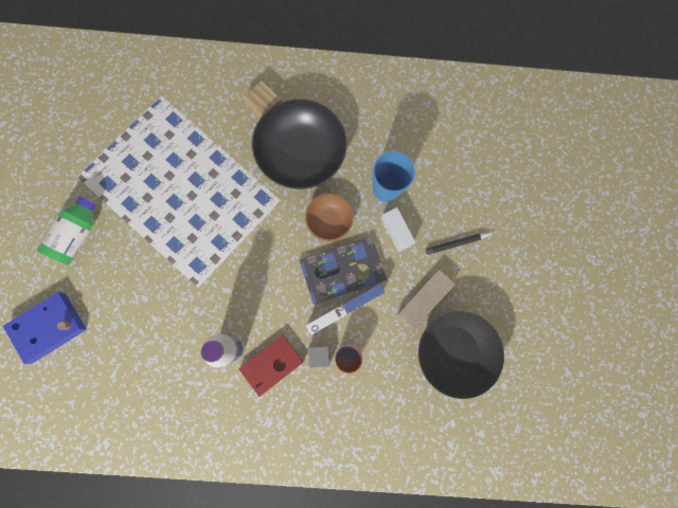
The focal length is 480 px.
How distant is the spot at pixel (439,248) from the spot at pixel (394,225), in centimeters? 9.1
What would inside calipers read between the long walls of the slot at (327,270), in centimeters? 2.4
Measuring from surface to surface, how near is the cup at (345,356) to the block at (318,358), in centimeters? 1.0
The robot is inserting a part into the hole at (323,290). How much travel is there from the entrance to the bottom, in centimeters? 0.3
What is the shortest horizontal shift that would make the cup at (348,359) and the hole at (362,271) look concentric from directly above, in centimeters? 14.9
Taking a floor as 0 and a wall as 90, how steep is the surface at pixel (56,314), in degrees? 0
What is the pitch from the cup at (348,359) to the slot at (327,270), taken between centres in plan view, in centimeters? 15.2
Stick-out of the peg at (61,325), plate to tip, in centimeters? 1.8
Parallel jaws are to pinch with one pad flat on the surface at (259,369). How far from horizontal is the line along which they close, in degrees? 90
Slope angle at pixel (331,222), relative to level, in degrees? 0
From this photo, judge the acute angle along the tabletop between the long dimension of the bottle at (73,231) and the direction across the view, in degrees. 63
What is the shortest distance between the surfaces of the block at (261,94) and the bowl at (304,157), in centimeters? 1.2
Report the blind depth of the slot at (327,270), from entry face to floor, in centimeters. 0.9
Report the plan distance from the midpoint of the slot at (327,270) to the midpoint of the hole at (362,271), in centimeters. 6.1
